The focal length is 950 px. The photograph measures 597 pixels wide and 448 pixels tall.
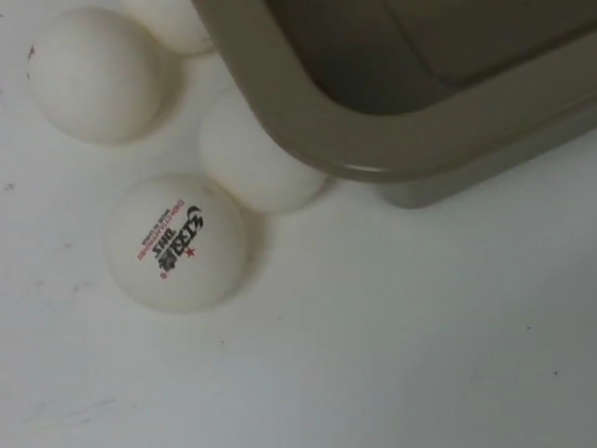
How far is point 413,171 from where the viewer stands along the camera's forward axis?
0.20 metres

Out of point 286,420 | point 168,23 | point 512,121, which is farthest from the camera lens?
point 168,23

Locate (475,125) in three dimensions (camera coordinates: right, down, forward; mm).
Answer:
(38, -21, 204)

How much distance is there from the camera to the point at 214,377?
278 mm

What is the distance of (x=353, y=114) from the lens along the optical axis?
8.21 inches

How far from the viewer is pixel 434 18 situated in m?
0.33

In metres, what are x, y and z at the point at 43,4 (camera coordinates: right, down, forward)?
(-0.090, -0.077, 0.350)

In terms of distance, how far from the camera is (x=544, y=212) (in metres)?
0.29

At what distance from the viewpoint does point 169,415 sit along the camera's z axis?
0.901ft

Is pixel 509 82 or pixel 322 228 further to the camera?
pixel 322 228

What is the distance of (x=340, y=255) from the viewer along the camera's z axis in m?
0.29

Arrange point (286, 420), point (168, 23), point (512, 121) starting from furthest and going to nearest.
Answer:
point (168, 23) → point (286, 420) → point (512, 121)

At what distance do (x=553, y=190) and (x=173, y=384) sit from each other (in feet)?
0.43

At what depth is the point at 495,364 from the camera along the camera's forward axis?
0.891 feet

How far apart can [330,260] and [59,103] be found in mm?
95

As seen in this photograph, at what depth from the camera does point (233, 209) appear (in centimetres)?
27.4

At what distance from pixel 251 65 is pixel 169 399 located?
0.352 ft

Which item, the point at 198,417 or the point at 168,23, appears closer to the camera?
the point at 198,417

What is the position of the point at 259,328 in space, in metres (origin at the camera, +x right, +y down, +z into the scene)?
(-0.012, 0.031, 0.284)

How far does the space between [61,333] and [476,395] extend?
12.5 cm

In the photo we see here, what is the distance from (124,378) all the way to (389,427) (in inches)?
3.11

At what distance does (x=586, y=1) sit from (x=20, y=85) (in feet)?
0.63
